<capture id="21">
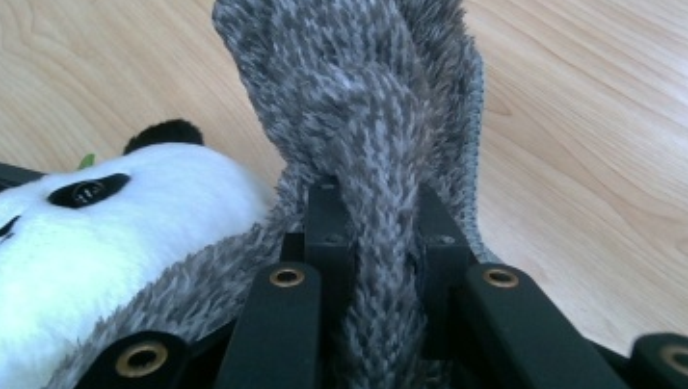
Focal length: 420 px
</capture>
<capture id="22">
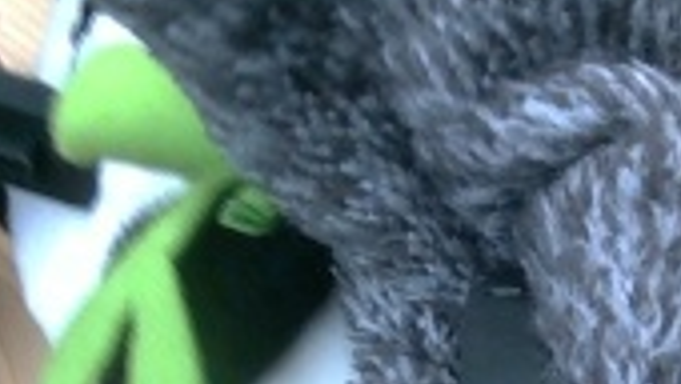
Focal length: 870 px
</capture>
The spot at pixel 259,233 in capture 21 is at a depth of 4 inches.
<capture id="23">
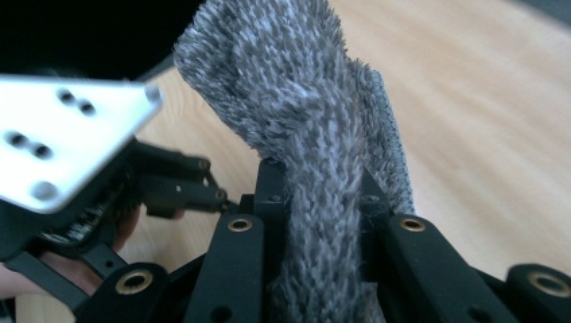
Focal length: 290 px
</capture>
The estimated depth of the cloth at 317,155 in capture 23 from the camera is 3 inches.
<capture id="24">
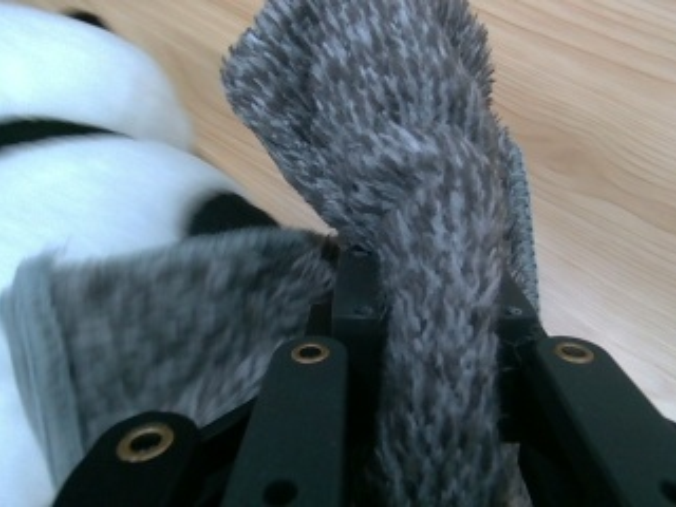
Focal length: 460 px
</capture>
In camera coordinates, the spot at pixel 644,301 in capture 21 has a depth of 7 inches.
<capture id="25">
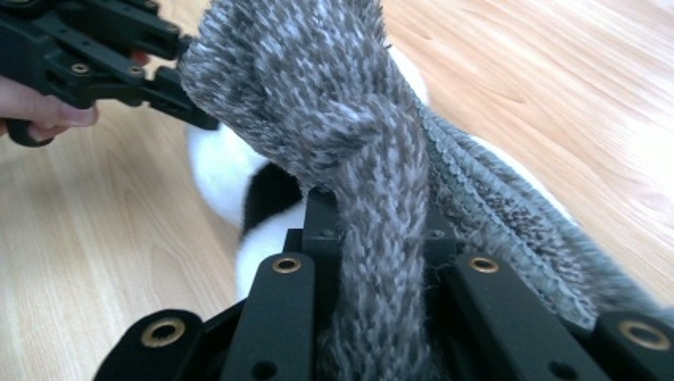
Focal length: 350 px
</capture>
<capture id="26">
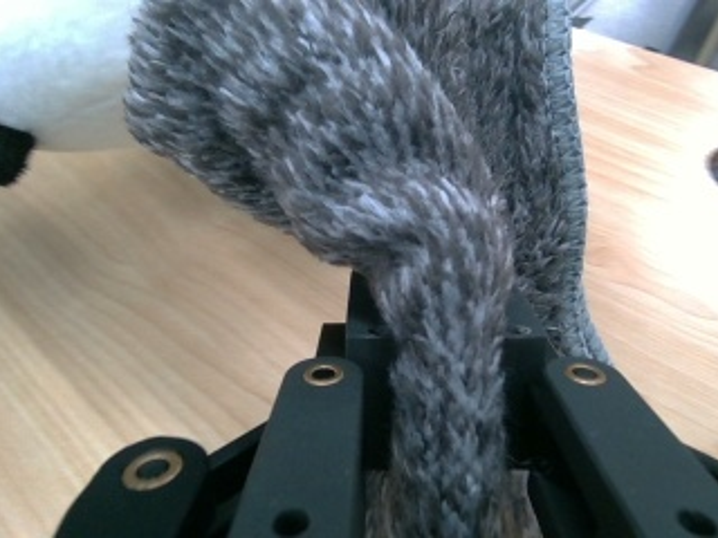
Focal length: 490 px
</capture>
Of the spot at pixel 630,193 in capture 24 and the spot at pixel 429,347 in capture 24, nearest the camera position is the spot at pixel 429,347 in capture 24.
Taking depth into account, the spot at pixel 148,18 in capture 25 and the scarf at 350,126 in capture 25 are 7 inches apart.
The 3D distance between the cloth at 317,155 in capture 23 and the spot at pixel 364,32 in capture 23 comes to 12 inches.
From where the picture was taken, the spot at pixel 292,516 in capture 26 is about 2 inches away.
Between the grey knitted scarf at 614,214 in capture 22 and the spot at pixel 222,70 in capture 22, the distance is 2 inches.
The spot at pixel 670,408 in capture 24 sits 6 inches from the camera.
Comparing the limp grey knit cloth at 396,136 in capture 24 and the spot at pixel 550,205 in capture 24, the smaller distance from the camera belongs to the limp grey knit cloth at 396,136 in capture 24.
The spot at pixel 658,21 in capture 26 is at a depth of 54 inches.
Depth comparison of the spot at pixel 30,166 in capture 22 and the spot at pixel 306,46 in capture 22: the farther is the spot at pixel 30,166 in capture 22.
